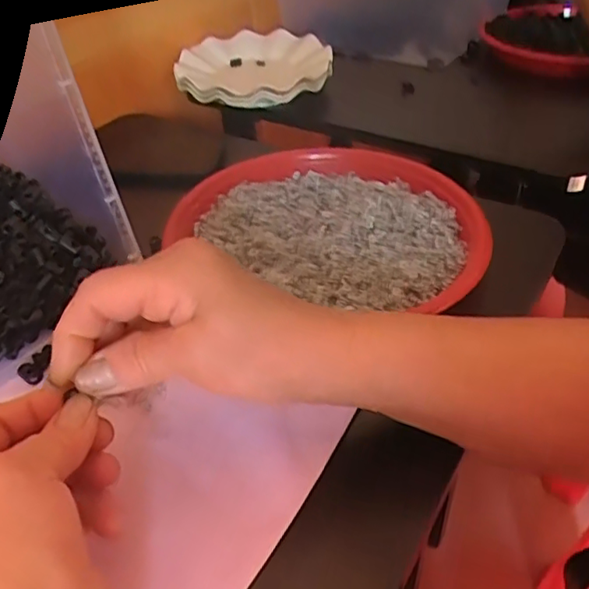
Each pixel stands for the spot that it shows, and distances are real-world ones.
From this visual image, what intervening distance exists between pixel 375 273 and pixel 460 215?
0.097 m

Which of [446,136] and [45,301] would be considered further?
[446,136]

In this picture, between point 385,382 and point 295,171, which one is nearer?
point 385,382

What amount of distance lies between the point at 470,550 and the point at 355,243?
2.640ft

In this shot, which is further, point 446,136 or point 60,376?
point 446,136

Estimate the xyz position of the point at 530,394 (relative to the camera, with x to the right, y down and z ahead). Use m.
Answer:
(0.113, 0.048, 0.282)

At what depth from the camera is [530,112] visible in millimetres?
779

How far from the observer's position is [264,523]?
0.980 feet

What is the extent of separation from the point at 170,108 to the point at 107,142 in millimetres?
102

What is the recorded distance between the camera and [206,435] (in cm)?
33.8

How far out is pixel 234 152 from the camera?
2.070 ft

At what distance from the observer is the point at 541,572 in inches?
39.69

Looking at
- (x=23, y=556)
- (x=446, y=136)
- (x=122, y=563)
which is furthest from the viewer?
(x=446, y=136)

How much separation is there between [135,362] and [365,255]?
0.713 ft

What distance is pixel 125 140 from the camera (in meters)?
0.731

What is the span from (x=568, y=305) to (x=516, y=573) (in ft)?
1.537

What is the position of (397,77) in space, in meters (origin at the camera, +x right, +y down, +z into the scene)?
(0.139, -0.293, 0.799)

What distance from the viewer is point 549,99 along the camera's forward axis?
73.9 cm

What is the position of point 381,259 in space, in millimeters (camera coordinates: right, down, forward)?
(62, -25, 426)

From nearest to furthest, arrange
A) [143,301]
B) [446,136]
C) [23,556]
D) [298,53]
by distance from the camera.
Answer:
[23,556]
[143,301]
[298,53]
[446,136]

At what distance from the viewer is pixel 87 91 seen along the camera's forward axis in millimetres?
691

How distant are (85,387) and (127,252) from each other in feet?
0.569

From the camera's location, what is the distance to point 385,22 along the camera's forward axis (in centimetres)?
74.0
